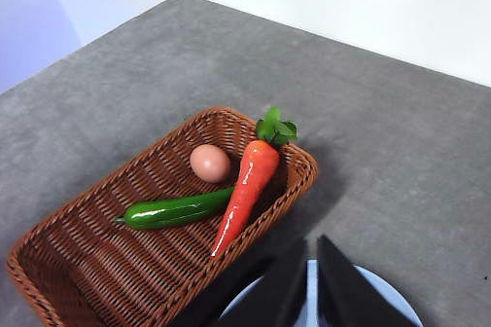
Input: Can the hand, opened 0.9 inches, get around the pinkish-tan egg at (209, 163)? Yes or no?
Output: No
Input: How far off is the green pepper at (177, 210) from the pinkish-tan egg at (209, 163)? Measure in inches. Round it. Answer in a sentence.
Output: The Euclidean distance from the pinkish-tan egg at (209, 163) to the green pepper at (177, 210) measures 3 inches.
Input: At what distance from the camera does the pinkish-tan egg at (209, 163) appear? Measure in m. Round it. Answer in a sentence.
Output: The pinkish-tan egg at (209, 163) has a depth from the camera of 0.53 metres.
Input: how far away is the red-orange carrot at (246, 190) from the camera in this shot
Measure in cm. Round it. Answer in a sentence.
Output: The range from the camera to the red-orange carrot at (246, 190) is 47 centimetres.
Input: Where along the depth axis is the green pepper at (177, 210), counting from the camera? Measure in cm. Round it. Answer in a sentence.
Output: Along the camera's viewing axis, the green pepper at (177, 210) is 49 centimetres out.
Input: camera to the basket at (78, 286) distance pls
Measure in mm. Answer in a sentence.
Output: From where the picture was taken, the basket at (78, 286) is about 464 millimetres away.
